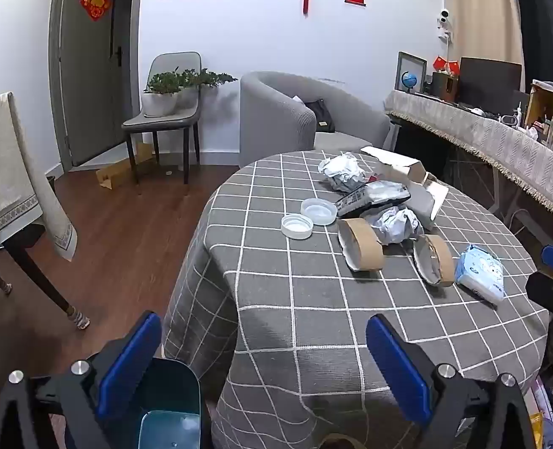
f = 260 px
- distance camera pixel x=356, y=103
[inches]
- 51.8 in
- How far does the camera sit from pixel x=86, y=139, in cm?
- 183.4 cm
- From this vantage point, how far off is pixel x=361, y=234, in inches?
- 8.1 in
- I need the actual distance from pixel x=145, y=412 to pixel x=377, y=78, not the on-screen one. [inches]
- 80.7 in
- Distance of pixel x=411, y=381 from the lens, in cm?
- 6.5 cm
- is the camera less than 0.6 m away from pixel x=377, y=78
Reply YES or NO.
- NO
